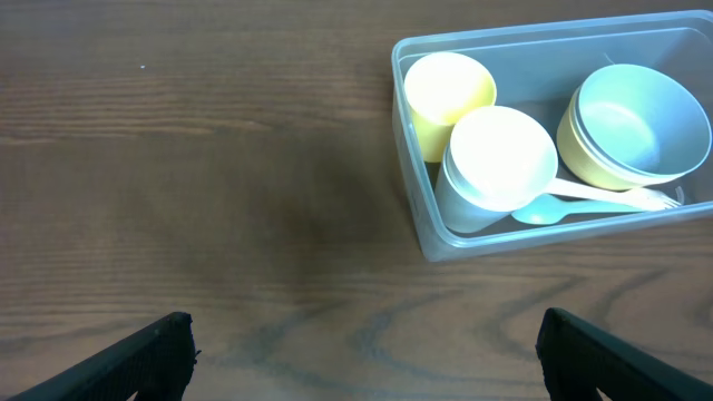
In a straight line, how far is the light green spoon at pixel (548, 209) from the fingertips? It's 318 mm.
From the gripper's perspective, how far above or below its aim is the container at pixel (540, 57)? Approximately 44 mm up.
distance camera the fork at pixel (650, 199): 352 mm.
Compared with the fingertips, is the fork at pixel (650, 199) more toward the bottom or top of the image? The fork at pixel (650, 199) is nearer the top of the image than the fingertips.
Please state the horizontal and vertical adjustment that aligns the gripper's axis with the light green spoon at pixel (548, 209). You'd move 185 mm right and 90 mm down.
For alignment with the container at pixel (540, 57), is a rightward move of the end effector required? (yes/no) Yes
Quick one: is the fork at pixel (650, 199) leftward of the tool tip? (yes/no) No
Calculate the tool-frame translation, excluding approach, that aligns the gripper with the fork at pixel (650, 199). Move 286 mm right and 82 mm down.
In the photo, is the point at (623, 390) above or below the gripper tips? The point at (623, 390) appears below the gripper tips in the photo.
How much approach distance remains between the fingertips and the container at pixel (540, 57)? About 300 mm, forward only.
